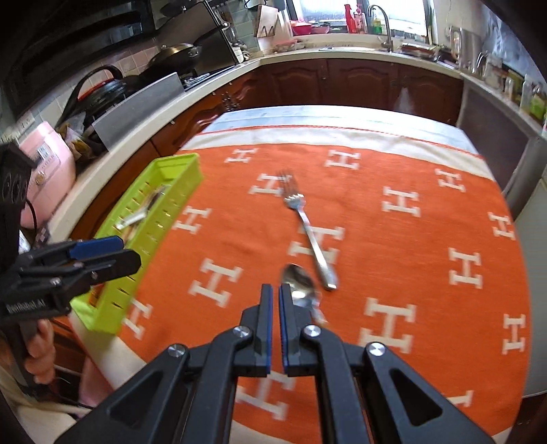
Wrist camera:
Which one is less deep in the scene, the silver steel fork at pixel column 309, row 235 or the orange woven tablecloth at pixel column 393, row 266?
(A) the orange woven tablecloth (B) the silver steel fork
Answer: (A)
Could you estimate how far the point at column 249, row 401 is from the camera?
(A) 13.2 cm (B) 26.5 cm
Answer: (A)
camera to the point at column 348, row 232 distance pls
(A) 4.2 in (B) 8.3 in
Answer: (B)
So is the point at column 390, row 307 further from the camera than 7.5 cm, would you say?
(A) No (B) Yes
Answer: (B)
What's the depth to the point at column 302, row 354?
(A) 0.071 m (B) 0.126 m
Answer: (A)
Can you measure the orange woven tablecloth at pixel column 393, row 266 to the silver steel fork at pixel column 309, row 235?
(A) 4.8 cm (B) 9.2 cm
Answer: (B)
